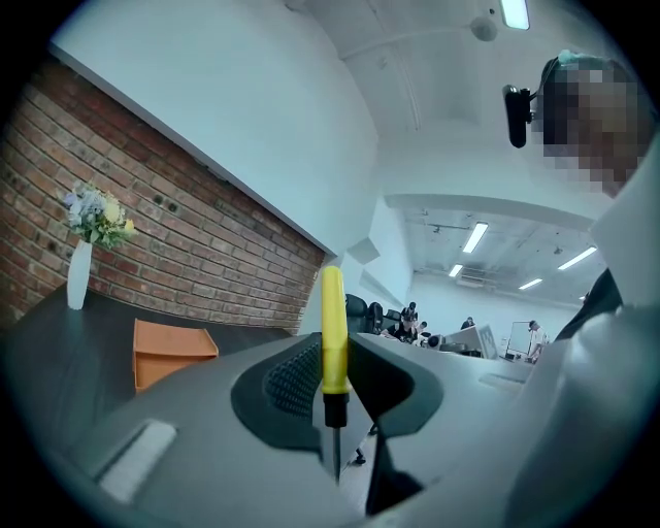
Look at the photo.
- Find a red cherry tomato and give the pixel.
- No red cherry tomato in view, so I can't say.
